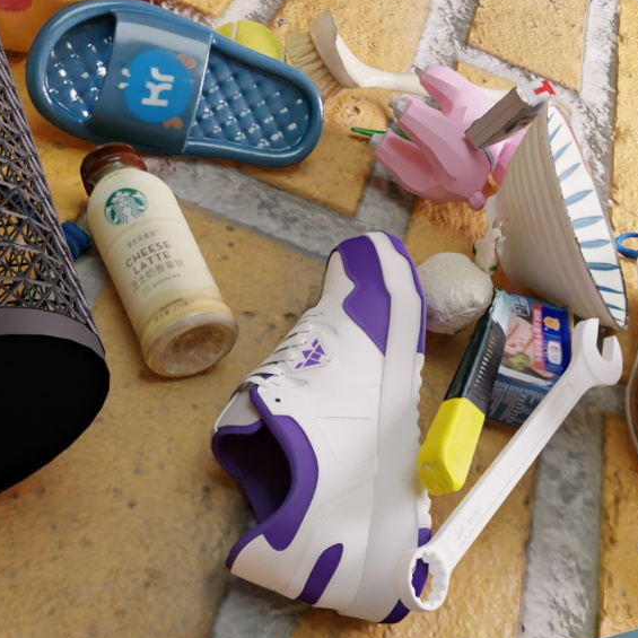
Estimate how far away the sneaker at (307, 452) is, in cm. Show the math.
Edges: (366, 232), (376, 622)
Real size across the view: about 22.0 cm
Size in pixels = sqrt((376 - 366)^2 + (622 - 232)^2) = 390 px
Focal length: about 1040 px
Depth = focal length * real size / size in pixels = 1040 * 22.0 / 390 = 58.7 cm
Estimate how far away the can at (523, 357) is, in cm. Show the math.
Edges: (520, 295), (517, 426)
Real size across the view: about 8.9 cm
Size in pixels = sqrt((520 - 517)^2 + (426 - 295)^2) = 131 px
Depth = focal length * real size / size in pixels = 1040 * 8.9 / 131 = 70.7 cm
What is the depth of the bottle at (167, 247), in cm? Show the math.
Edges: (95, 147), (205, 371)
Real size across the view: about 15.3 cm
Size in pixels = sqrt((205 - 95)^2 + (371 - 147)^2) = 250 px
Depth = focal length * real size / size in pixels = 1040 * 15.3 / 250 = 63.6 cm
